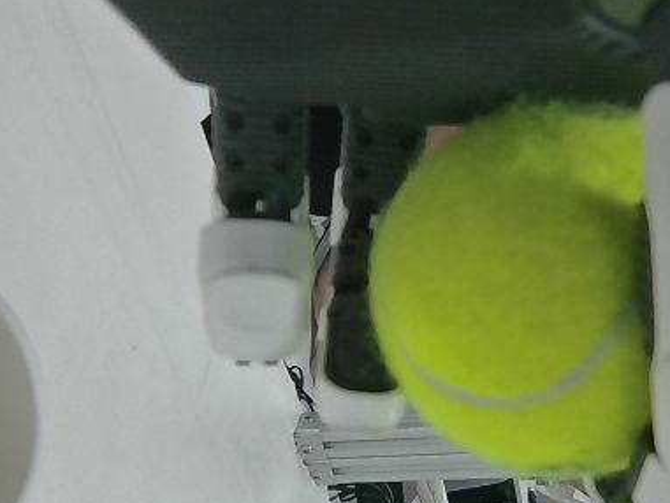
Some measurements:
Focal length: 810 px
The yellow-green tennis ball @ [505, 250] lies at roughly 0.104m from the camera.
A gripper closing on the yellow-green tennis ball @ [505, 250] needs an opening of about 0.037m.
